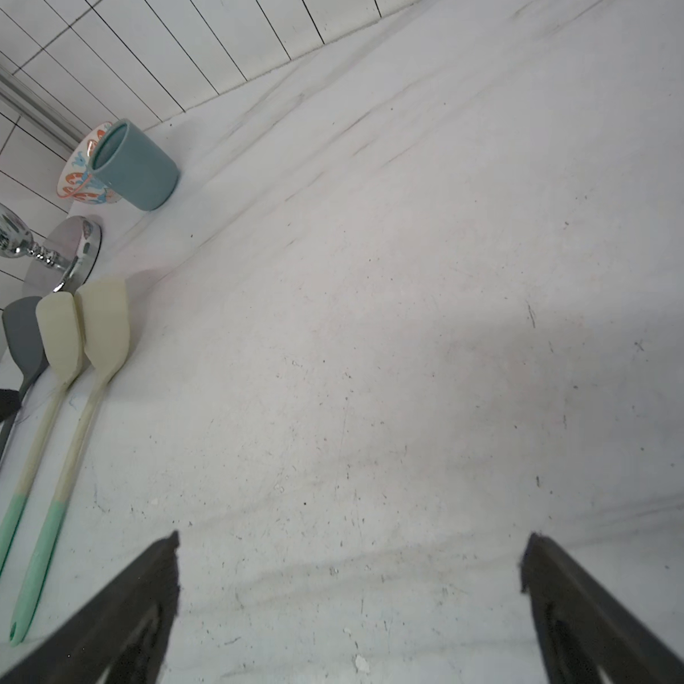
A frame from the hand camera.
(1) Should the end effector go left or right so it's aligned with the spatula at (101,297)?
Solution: left
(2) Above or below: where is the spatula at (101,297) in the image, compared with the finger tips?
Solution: Above.
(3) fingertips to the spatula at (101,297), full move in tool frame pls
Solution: 0.265 metres to the left / 0.053 metres down / 0.315 metres forward.
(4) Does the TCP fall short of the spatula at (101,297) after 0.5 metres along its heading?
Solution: No.
